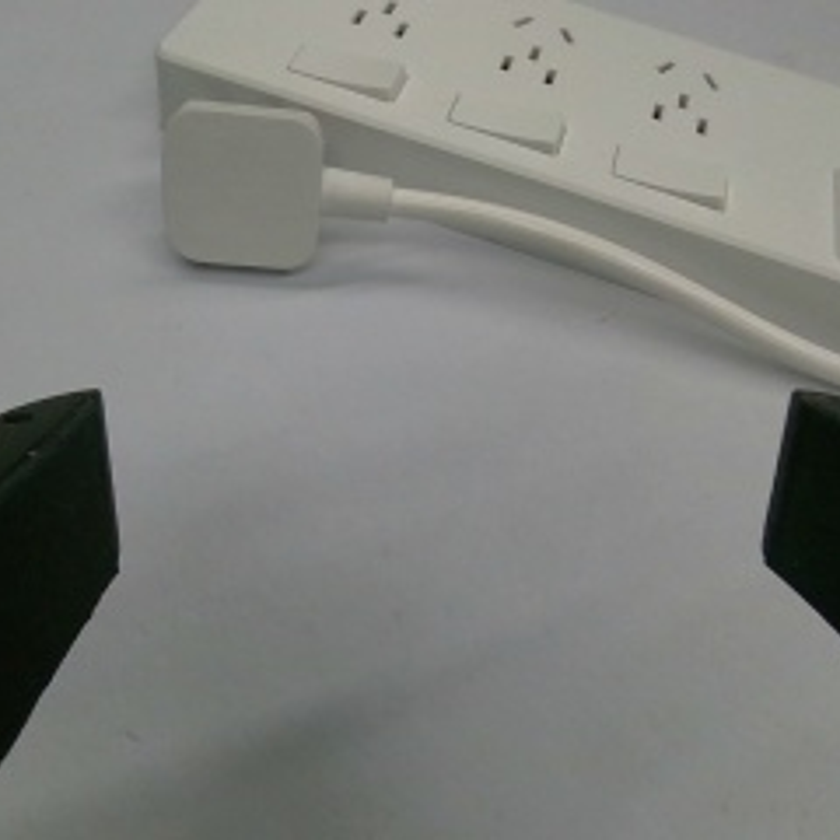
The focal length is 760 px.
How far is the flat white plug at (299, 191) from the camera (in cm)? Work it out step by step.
Actual size ≈ 5.2 cm
Endpoints: (162, 179), (389, 200)
Size in the image = √((389 - 162)² + (200 - 179)²) = 228 px
Depth = focal length × actual size / size in the image = 760 × 5.2 / 228 = 17.3 cm
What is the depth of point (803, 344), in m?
0.19
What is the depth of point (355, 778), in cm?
13.2
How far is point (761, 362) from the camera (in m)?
0.20
